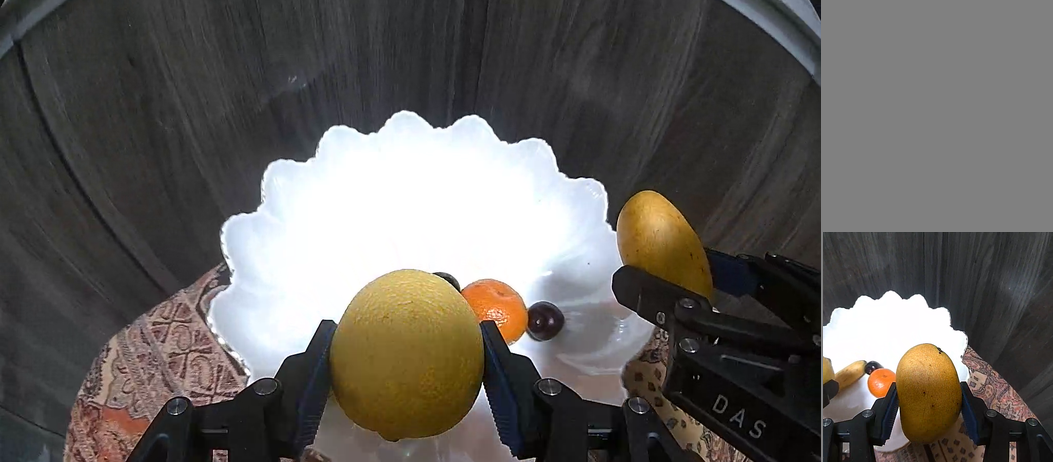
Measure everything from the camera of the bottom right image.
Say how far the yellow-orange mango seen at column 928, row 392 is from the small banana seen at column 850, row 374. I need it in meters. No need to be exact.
Around 0.18 meters, point to point.
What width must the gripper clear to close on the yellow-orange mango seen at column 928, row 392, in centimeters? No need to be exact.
Something like 4 centimeters.
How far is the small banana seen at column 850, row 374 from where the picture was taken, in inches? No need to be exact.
Approximately 8 inches.
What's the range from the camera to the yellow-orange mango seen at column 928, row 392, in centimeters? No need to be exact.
Close to 9 centimeters.
